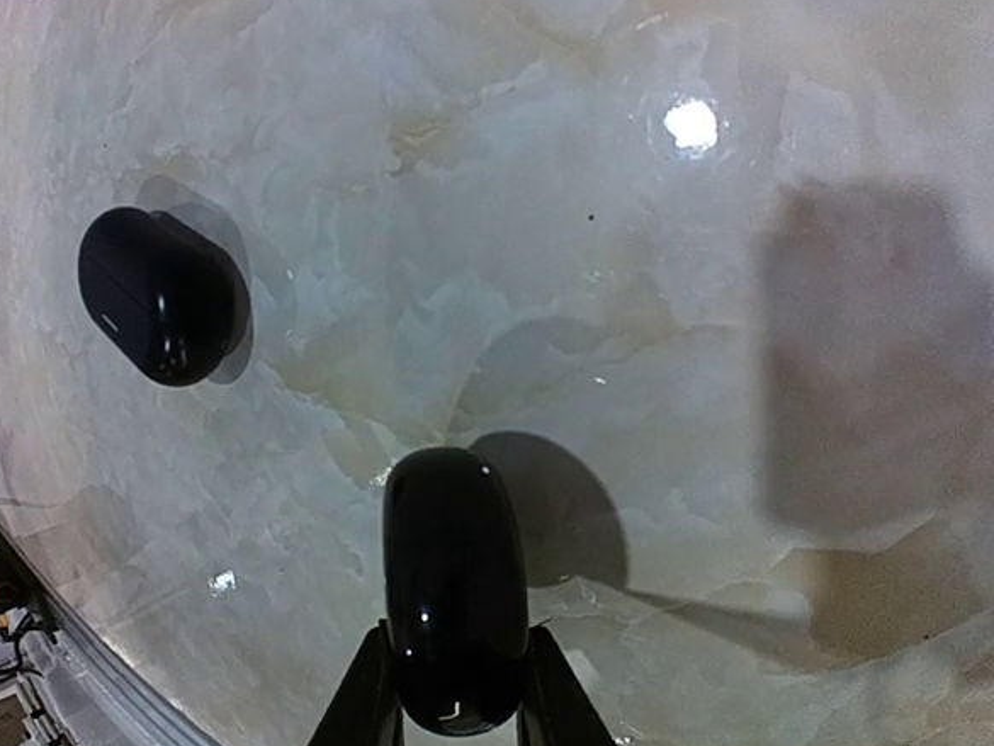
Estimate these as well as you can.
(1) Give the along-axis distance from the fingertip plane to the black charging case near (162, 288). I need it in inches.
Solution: 2.4 in
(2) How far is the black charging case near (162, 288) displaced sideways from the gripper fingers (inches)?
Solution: 2.8 in to the left
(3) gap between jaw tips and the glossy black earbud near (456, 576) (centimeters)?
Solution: 2.9 cm
